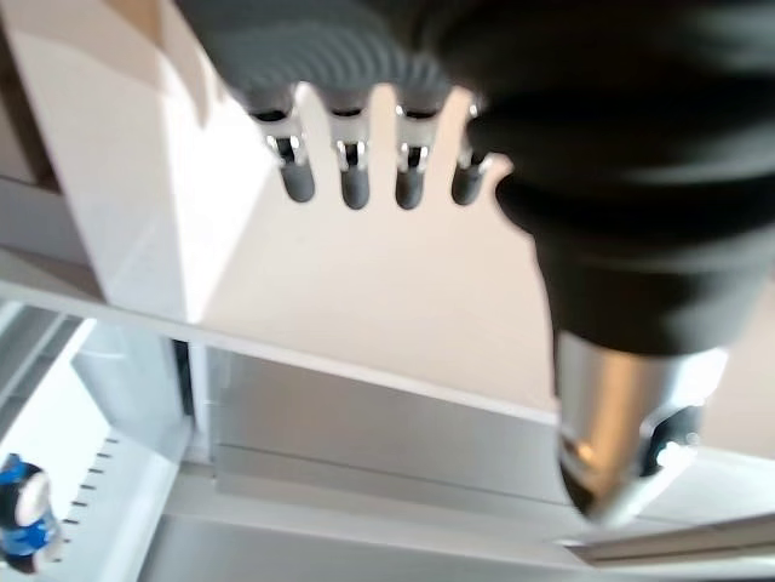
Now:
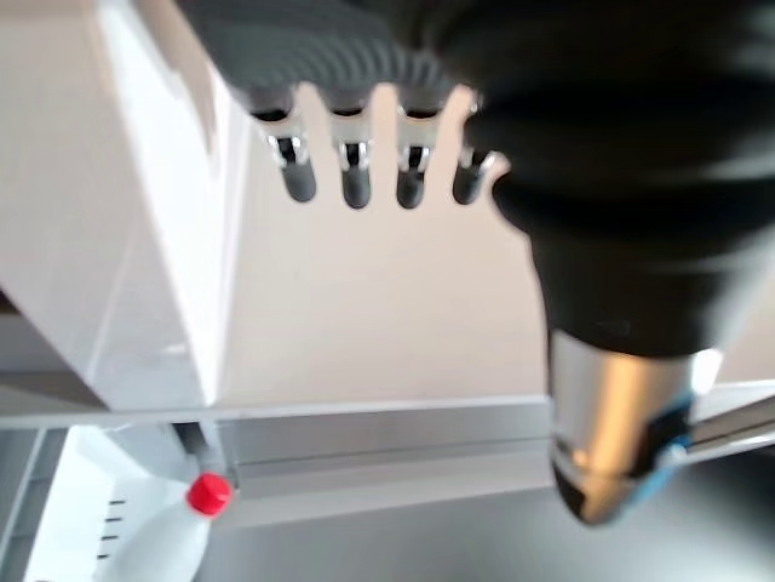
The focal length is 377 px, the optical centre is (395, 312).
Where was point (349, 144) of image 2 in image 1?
on the gripper
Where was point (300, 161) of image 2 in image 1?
on the gripper
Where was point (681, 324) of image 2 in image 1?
on the gripper
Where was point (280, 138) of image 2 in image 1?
on the gripper
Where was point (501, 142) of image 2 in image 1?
on the gripper
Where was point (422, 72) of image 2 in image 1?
on the gripper
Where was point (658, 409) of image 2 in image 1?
on the gripper
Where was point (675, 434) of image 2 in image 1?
on the gripper
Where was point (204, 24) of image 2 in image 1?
on the gripper
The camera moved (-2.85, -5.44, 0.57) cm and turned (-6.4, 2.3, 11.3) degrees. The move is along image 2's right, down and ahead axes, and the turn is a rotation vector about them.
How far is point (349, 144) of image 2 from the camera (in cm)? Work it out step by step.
Same point in image 1: it moves with the camera, so can't triangulate
Depth by eye ≈ 15.7 cm
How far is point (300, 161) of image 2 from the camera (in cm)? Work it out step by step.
Same point in image 1: it moves with the camera, so can't triangulate
Depth by eye ≈ 15.7 cm
